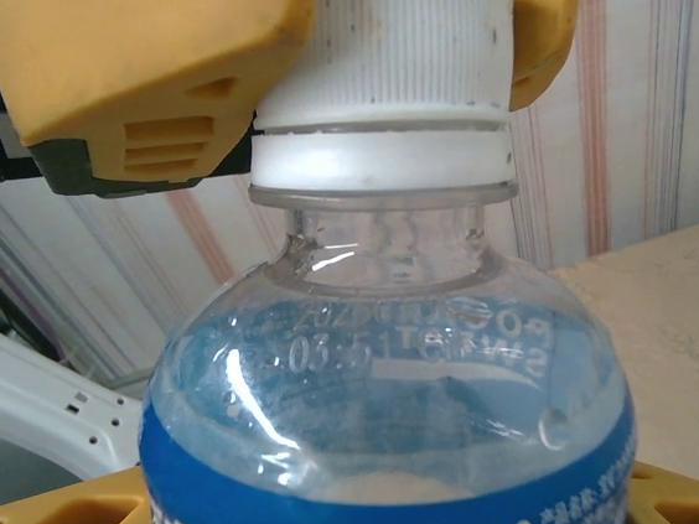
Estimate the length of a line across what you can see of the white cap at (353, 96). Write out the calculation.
True size ≈ 2.7 cm
Opposite edges: (266, 97), (508, 95)
Size in pixels = √((508 − 266)² + (97 − 95)²) = 242 px
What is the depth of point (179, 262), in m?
0.643
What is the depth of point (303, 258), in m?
0.060
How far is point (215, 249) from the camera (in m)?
0.640
